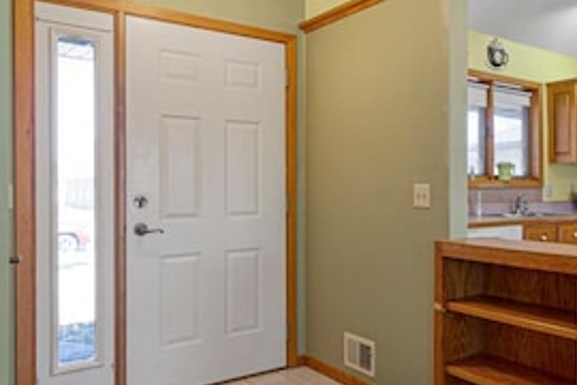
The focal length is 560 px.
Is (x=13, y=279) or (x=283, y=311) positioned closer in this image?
(x=13, y=279)

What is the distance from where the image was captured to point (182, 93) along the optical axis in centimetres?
346

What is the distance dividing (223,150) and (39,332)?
1.33 meters

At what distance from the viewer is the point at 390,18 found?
2.99 m

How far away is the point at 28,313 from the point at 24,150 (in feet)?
2.65

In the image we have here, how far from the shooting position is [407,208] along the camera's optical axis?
2.92 meters

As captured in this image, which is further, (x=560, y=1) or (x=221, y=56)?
(x=560, y=1)

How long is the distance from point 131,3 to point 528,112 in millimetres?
3681

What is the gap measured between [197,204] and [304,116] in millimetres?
908

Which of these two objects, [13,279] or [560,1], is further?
[560,1]

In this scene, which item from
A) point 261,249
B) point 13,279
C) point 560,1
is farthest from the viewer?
point 560,1

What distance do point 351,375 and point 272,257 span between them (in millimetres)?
905

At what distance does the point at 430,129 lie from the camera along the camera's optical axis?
2736mm

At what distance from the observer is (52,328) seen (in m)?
3.22

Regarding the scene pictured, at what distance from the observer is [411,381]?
2.92 m

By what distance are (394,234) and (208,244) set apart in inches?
46.2

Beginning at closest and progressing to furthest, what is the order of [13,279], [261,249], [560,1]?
1. [13,279]
2. [261,249]
3. [560,1]

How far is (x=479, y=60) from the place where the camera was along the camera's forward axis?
474 cm

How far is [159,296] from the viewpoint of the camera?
344cm

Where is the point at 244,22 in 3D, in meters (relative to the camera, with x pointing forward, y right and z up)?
(3.61, -0.24, 1.08)

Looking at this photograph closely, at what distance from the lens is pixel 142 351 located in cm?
341

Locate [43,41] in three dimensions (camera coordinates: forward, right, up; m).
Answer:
(3.14, -1.19, 0.78)

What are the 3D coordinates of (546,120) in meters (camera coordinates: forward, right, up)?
(5.09, 2.57, 0.71)
